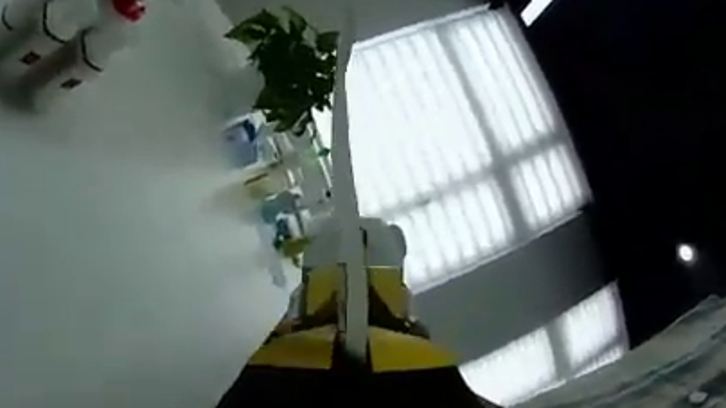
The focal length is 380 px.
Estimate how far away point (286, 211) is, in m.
0.97
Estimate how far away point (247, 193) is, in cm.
90.6
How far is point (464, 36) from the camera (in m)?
2.60
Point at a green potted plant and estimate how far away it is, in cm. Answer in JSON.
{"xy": [292, 56], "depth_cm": 100.6}
